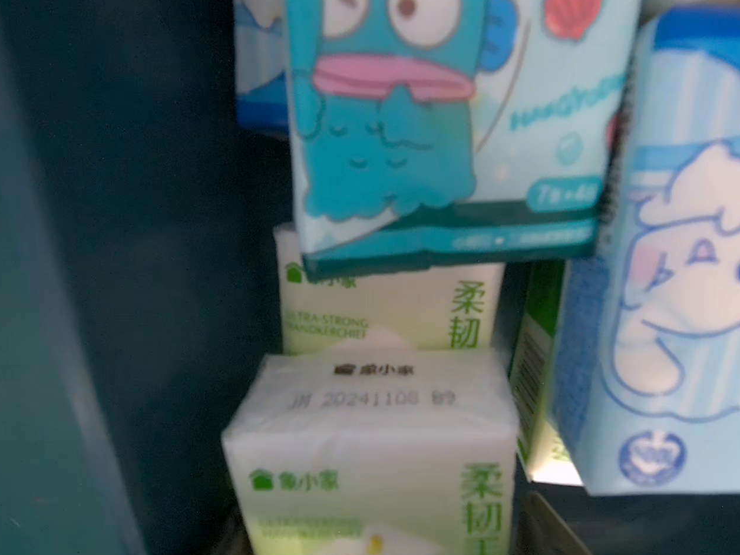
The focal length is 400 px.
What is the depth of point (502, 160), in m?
0.057
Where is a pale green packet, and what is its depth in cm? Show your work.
Pixel: (368, 442)
Endpoints: (231, 475), (512, 475)
Apparent size = 512 - 231 = 281 px
Real size ≈ 5.2 cm
Depth = focal length · real size / apparent size = 400 · 5.2 / 281 = 7.4 cm
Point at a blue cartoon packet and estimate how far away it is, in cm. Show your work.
Pixel: (462, 5)
Endpoints: (288, 86), (623, 86)
Apparent size = 623 - 288 = 335 px
Real size ≈ 4.6 cm
Depth = focal length · real size / apparent size = 400 · 4.6 / 335 = 5.5 cm
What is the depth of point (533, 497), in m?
0.085
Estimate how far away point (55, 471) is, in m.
0.152
